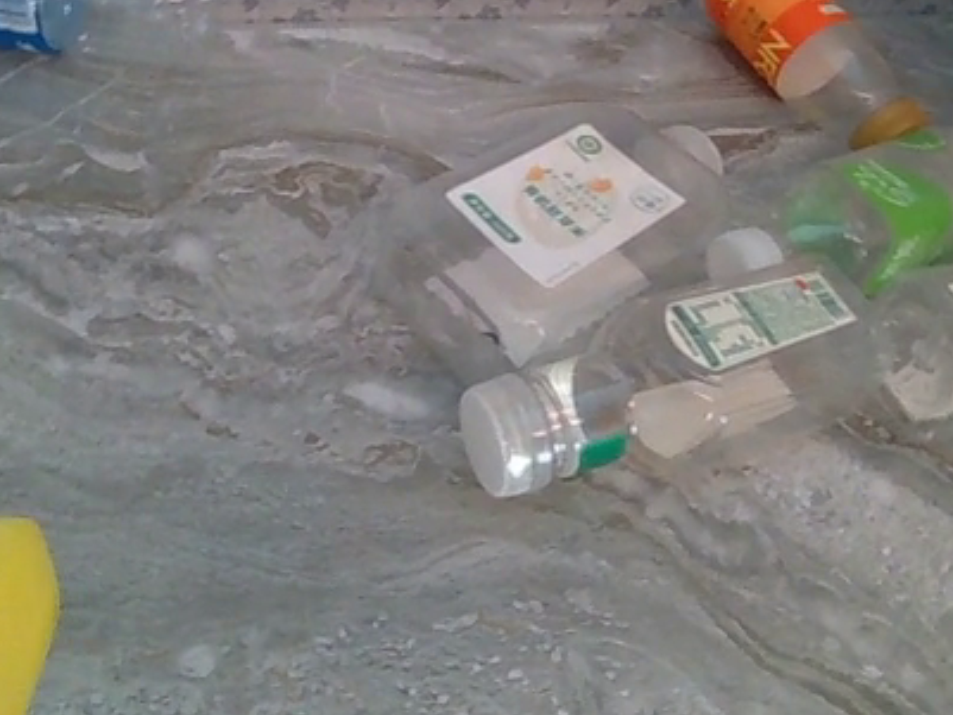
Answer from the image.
Camera's-eye view: which sideways move, right or left, would carry the gripper clear of the white-cap bottle at (x=673, y=367)?
left

Because of the green bottle at (x=887, y=219), which side of the frame is the safe lane, right or left?
left

If the gripper moved right, as seen from its wrist camera, would that carry it toward the white-cap bottle at (x=673, y=367)?
yes

Suppose wrapping paper unrolled sideways across the frame reached the crushed white-label bottle at (x=554, y=210) first and the green bottle at (x=887, y=219) second. Which edge, left or right, did it start at?
left

